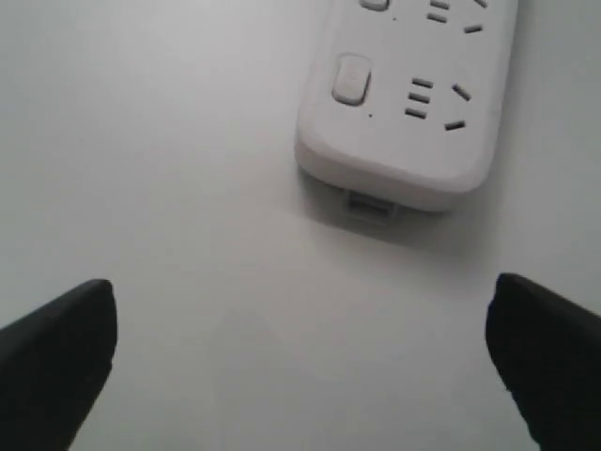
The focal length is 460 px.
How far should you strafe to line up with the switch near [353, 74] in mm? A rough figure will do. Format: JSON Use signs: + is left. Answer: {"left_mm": -17}
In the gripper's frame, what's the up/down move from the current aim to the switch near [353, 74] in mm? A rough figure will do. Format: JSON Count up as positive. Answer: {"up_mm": 58}
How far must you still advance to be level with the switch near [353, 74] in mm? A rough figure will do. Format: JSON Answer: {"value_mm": 66}
